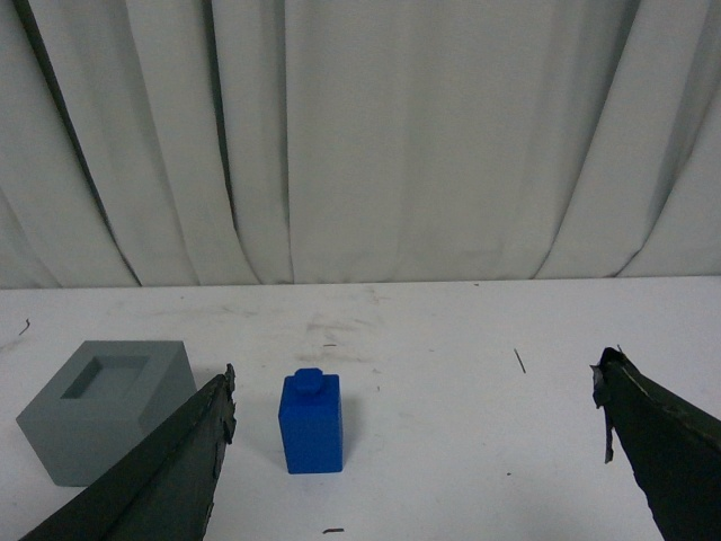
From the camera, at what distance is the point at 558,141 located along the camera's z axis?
1.685 feet

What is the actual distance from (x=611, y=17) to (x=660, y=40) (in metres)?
0.054

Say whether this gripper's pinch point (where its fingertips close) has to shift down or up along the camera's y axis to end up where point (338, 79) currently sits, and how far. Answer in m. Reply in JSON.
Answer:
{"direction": "up", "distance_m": 0.222}

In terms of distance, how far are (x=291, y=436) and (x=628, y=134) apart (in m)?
0.480

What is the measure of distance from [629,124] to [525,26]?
166mm

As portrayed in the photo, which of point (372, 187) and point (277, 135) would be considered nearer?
point (277, 135)

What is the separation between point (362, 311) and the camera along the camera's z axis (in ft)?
1.874

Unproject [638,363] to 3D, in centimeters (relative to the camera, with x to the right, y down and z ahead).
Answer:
(30.6, 9.7, 49.0)

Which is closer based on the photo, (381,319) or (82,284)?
(381,319)

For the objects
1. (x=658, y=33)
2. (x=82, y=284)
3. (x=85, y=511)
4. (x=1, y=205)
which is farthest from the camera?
(x=82, y=284)

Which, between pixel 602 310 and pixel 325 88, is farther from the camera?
pixel 602 310

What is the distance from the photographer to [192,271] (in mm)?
606

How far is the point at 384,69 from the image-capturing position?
17.89 inches

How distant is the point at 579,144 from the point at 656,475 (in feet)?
1.693

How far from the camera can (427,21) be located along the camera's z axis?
0.433 m

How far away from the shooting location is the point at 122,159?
498mm

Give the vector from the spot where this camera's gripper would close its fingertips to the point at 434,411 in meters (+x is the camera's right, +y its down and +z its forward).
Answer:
(0.062, 0.108, 0.329)

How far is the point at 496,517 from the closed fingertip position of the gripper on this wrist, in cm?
30.3

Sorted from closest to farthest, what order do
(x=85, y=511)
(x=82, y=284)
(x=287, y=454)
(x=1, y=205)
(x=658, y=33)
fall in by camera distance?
(x=85, y=511), (x=287, y=454), (x=658, y=33), (x=1, y=205), (x=82, y=284)

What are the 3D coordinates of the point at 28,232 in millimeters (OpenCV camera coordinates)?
(-406, -53, 543)

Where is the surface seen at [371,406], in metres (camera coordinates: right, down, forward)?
(0.010, 0.126, 0.435)

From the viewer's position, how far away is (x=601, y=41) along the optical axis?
463 millimetres

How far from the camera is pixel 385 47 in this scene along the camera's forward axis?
0.443m

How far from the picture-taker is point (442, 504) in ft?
1.141

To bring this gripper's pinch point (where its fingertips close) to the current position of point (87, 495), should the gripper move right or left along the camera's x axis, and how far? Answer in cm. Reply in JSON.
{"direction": "left", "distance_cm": 4.9}

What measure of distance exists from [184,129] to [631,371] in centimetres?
47.6

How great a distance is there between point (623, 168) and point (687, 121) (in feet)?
0.275
